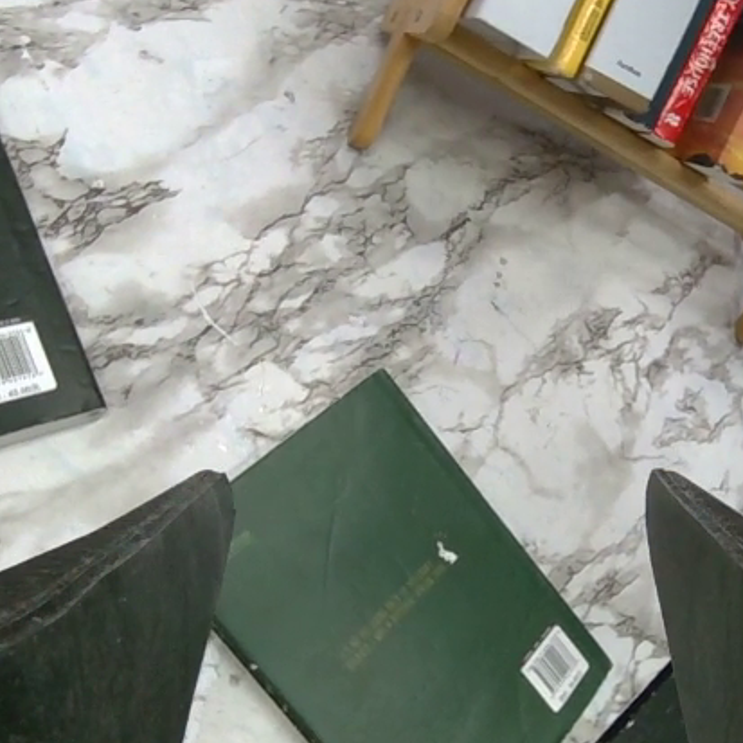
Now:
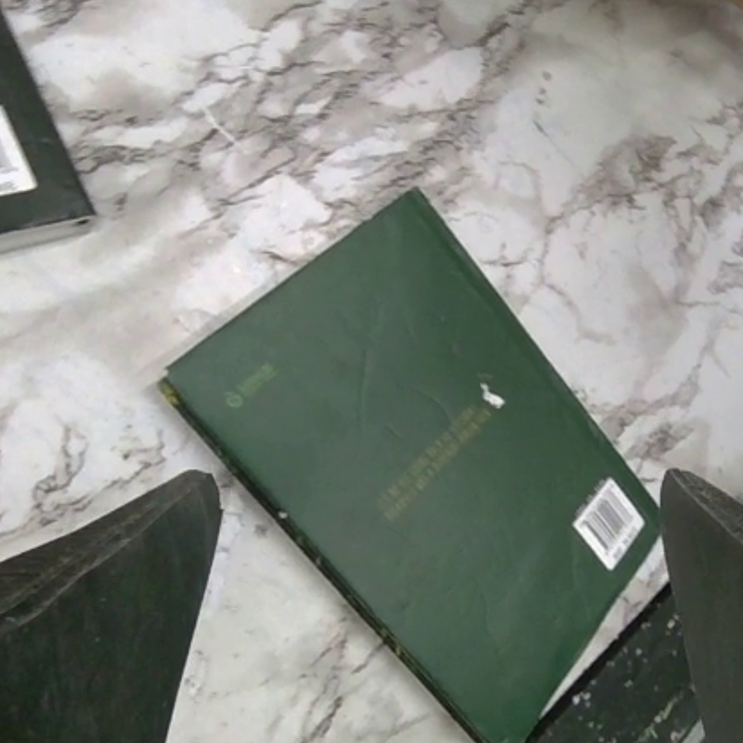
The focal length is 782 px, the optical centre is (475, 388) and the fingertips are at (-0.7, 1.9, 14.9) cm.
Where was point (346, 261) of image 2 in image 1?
[318, 435]
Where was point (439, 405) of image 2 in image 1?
[398, 562]
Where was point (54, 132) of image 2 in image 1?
[75, 337]
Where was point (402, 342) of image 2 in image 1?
[366, 507]
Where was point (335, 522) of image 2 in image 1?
[300, 672]
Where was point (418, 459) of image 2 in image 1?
[377, 612]
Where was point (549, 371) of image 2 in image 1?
[500, 528]
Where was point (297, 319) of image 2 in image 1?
[274, 488]
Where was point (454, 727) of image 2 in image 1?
out of view
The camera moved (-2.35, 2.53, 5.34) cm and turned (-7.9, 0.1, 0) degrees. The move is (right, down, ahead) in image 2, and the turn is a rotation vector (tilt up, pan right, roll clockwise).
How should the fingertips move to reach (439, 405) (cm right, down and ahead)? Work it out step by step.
Match in image 1: (398, 562)
Lens distortion: small
Corrected for the turn = (398, 562) rotated by (7.9, -0.1, 0) degrees = (398, 452)
Parallax in y = 452 - 405 = 47 px
Pixels from centre = 452 - 388 = 64 px
Depth = (focal length · move down - pixels from centre · move ahead) / parallax = (782 · 2.53 - 64 · 5.34) / 47 = (1978.46 - 341.76) / 47 = 1636.7 / 47 = 34.8 cm
Right of the camera = (x - centre x) · depth / focal length = (439 - 475) · 34.8 / 782 = -1.6 cm
Down from the camera = (y - centre y) · depth / focal length = (405 - 388) · 34.8 / 782 = 0.8 cm
From the fingertips = (right, down, depth) - fingertips = (-1.6, 0.8, 34.8) - (-0.7, 1.9, 14.9) = (-0.9, -1.1, 19.9) cm
Between the fingers? no
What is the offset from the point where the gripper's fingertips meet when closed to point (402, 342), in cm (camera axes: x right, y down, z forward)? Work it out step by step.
Match in image 1: (366, 507)
Lens distortion: small
Corrected for the turn = (366, 507) rotated by (7.9, -0.1, 0) degrees = (366, 398)
Parallax in y = 398 - 342 = 56 px
Pixels from centre = 398 - 388 = 10 px
Depth = (focal length · move down - pixels from centre · move ahead) / parallax = (782 · 2.53 - 10 · 5.34) / 56 = (1978.46 - 53.4) / 56 = 1925.06 / 56 = 34.4 cm
Right of the camera = (x - centre x) · depth / focal length = (402 - 475) · 34.4 / 782 = -3.2 cm
Down from the camera = (y - centre y) · depth / focal length = (342 - 388) · 34.4 / 782 = -2.0 cm
From the fingertips = (right, down, depth) - fingertips = (-3.2, -2.0, 34.4) - (-0.7, 1.9, 14.9) = (-2.5, -3.9, 19.5) cm
Between the fingers? no
